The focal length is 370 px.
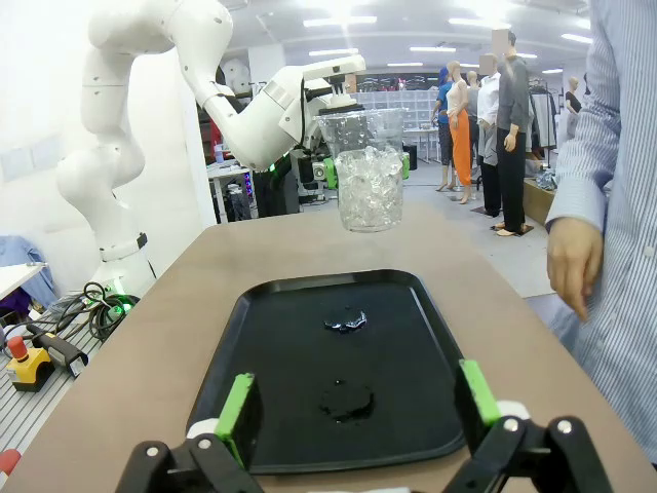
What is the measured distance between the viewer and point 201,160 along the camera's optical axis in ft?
6.50

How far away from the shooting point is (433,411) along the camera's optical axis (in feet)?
0.93

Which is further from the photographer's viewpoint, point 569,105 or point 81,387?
point 569,105

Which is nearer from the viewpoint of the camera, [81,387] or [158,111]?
[81,387]

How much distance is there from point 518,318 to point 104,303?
0.79 meters

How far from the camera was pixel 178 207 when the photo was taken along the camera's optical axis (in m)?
1.89

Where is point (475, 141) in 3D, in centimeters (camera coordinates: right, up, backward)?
(192.1, 146.5, -426.7)

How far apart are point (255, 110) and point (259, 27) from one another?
203.21 inches

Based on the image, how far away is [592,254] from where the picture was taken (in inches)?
13.14

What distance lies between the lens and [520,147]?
297.9cm

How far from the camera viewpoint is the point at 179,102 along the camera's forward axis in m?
1.68

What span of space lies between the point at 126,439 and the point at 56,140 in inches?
86.83

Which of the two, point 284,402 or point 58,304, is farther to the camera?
point 58,304

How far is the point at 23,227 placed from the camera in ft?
6.39

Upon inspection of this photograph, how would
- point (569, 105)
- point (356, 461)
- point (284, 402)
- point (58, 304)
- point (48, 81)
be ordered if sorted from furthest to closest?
point (569, 105)
point (48, 81)
point (58, 304)
point (284, 402)
point (356, 461)

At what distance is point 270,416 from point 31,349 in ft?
2.04

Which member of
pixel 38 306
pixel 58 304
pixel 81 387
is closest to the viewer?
pixel 81 387

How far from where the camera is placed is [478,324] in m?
0.39

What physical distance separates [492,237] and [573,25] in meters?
3.72

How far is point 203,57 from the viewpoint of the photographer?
1.884ft

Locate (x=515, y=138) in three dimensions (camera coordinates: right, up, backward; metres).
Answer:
(1.632, 1.014, -2.760)

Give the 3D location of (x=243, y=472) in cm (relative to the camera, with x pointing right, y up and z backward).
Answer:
(-1.9, -5.2, -7.9)

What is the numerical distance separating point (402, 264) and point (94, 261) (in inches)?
86.17
